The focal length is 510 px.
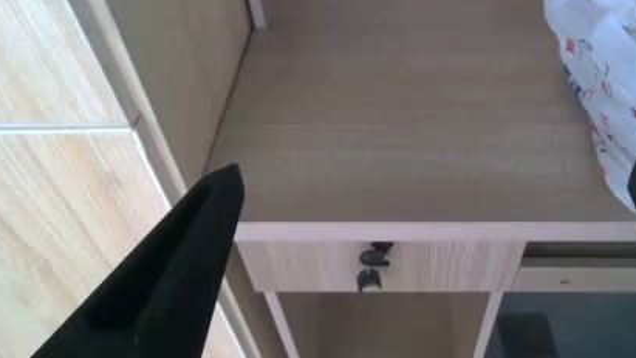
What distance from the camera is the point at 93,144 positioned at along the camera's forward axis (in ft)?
1.36

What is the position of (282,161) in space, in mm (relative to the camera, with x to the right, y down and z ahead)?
(-33, -16, 515)

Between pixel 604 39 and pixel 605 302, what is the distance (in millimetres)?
863

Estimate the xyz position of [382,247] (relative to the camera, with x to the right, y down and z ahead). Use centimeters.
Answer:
(6.4, 6.7, 48.3)

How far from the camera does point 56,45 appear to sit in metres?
0.35

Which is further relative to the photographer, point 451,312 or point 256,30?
point 451,312

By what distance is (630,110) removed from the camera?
1.313ft

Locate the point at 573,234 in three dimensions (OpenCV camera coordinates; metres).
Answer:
(0.235, 0.051, 0.435)

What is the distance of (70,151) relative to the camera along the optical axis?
0.42 meters

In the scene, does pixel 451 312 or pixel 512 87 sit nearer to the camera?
pixel 512 87

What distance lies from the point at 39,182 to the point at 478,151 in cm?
39.7

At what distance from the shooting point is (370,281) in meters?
0.51

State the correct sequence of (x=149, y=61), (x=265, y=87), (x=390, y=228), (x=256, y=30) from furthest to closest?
(x=256, y=30)
(x=265, y=87)
(x=390, y=228)
(x=149, y=61)

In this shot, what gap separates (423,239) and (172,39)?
0.28 m

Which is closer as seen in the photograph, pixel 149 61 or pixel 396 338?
pixel 149 61

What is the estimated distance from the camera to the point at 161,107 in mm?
424

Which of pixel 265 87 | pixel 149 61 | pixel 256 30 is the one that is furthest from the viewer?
pixel 256 30

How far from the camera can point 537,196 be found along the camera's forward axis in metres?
0.45

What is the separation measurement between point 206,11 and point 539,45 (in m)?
0.40

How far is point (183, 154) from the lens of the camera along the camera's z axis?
0.47m

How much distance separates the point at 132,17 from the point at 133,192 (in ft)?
0.48

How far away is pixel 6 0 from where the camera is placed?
0.33 metres

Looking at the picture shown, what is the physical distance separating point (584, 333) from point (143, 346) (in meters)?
1.17
